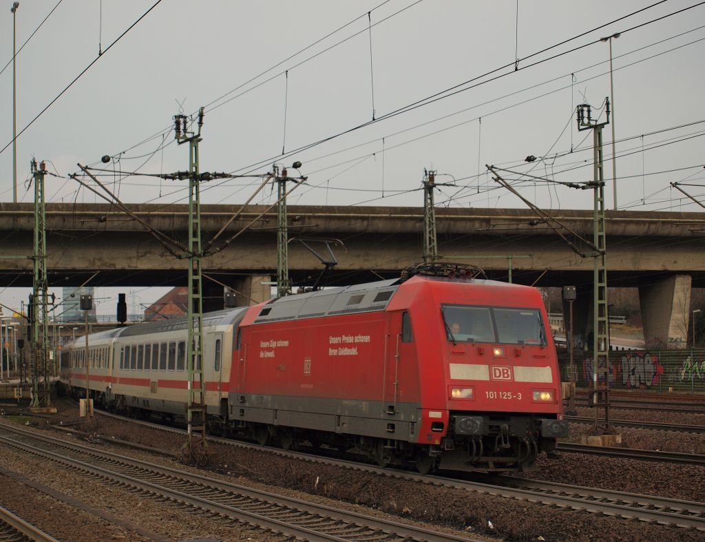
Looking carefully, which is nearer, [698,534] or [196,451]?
[698,534]

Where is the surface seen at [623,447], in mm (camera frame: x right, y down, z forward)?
(6376, 4148, 20438)

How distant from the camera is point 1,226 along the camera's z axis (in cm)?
3944

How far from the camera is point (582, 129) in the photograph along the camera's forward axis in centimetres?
2250

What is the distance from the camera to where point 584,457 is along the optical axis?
1758 cm

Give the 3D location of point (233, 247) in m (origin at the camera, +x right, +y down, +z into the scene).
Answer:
(-5.77, -1.13, 41.94)

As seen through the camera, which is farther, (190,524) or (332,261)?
(332,261)

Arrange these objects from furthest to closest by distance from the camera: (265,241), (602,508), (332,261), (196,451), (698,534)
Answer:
(265,241) > (332,261) > (196,451) > (602,508) > (698,534)

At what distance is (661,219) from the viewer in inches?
1705

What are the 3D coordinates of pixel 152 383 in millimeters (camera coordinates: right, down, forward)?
(-7108, 4013, 30859)

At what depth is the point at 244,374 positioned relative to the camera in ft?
74.1

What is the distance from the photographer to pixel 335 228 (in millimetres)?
42094

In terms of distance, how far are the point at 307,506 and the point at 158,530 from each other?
2338 mm

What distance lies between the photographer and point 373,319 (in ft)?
54.7

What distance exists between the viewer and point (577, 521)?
10.9m

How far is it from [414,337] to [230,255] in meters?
27.8

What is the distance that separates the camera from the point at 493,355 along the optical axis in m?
15.2

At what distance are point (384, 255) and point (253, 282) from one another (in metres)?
6.73

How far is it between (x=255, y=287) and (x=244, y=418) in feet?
70.3

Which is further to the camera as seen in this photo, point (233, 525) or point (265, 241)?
point (265, 241)

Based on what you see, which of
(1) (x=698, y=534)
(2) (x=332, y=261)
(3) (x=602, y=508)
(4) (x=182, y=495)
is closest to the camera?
(1) (x=698, y=534)

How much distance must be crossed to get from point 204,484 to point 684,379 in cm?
3251

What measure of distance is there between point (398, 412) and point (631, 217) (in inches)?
1252
